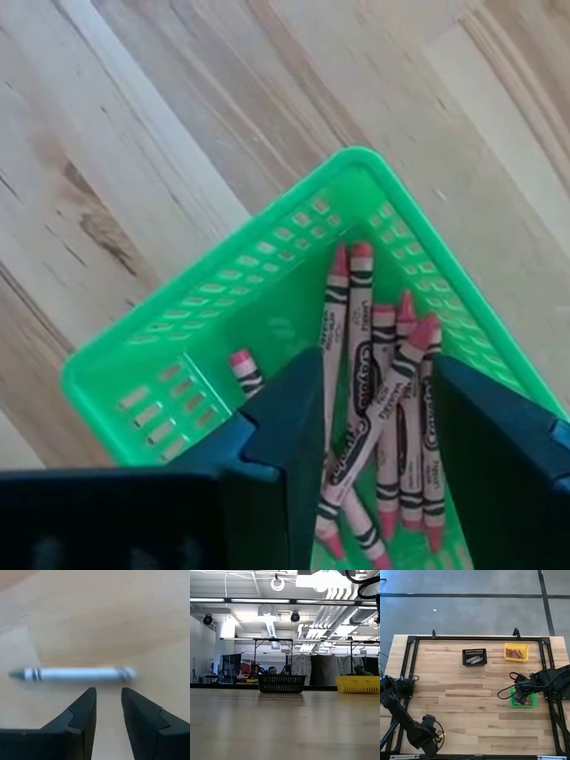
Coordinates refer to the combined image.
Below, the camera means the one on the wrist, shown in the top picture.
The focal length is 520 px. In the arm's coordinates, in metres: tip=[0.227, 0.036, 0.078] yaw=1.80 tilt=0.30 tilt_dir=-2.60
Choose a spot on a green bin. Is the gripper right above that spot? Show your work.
Green bin: at (192, 357)
Going straight down, the gripper lands at: (393, 319)
Error right in the picture ≈ -0.078 m
Error up in the picture ≈ -0.016 m
Picture right, in the arm's axes = (cos(yaw), sin(yaw)) = (cos(1.80), sin(1.80)) = (-0.227, 0.974)
Picture up, in the arm's axes = (-sin(yaw), cos(yaw)) = (-0.974, -0.227)
Move = error right × picture right + error up × picture up = -0.078 × (-0.227, 0.974) + (-0.016) × (-0.974, -0.227) = (0.033, -0.072) m
Goal = tip + move = (0.227, 0.036) + (0.033, -0.072) = (0.260, -0.036) m
Distance to move = √(0.033² + (-0.072)²) = 0.079 m
Lined up (within 0.02 m)? 0.079 ≥ 0.02, so no
